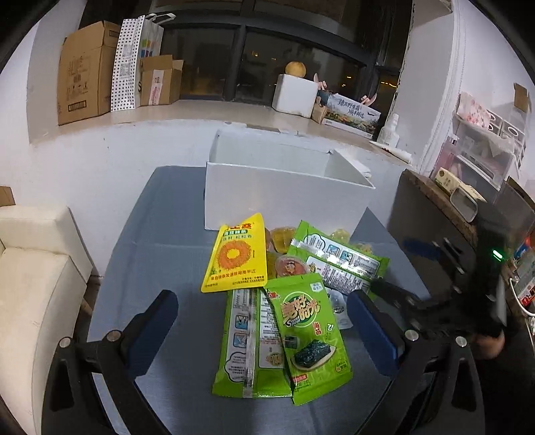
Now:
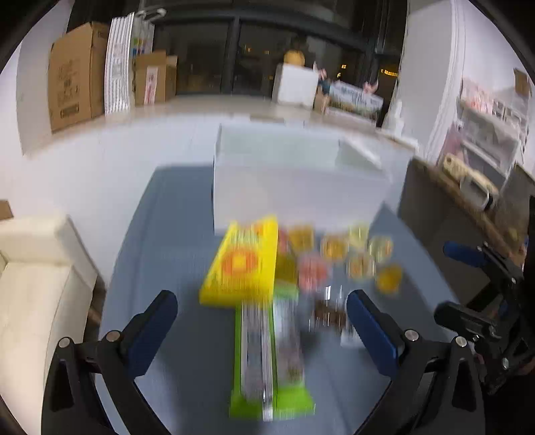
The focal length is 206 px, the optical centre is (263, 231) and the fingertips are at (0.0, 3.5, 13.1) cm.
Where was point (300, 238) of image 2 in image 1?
[281, 238]
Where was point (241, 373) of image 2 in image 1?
[226, 354]
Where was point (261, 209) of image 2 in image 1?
[250, 211]
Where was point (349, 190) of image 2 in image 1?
[332, 197]
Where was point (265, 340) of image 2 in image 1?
[250, 326]
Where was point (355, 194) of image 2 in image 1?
[339, 201]
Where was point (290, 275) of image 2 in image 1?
[271, 271]
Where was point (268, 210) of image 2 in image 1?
[256, 212]
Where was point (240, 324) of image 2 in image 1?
[229, 312]
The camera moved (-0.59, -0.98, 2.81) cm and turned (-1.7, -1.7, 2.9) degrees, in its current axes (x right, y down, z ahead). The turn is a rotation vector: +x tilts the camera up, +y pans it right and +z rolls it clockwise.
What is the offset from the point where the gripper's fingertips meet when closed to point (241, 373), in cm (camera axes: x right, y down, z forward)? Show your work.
Match in image 1: (226, 354)
Lens distortion: too large to triangulate
Depth ≈ 15.8 cm
Right of the camera ≈ -2.1 cm
Down from the camera ≈ 13.2 cm
Offset = (right, down, depth) - fingertips = (-2.1, 13.2, 15.8) - (0.0, 3.5, 13.1) = (-2.1, 9.7, 2.7) cm
Is that point where the fingertips would close? no
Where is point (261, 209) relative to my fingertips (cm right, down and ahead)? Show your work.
Match in image 1: (250, 211)
Lens distortion: small
With the camera's turn undone = (250, 211) rotated by (1.7, 1.7, -2.9) degrees = (255, 205)
Shift in x = 255 - 261 = -6 px, too small to triangulate
Depth ≈ 29.3 cm
Right of the camera = (x - centre x) · depth / focal length = (261 - 263) · 29.3 / 206 = -0.3 cm
Down from the camera = (y - centre y) · depth / focal length = (209 - 231) · 29.3 / 206 = -3.1 cm
Offset = (right, down, depth) - fingertips = (-0.3, -3.1, 29.3) - (0.0, 3.5, 13.1) = (-0.3, -6.6, 16.2) cm
Is that point where the fingertips would close? no
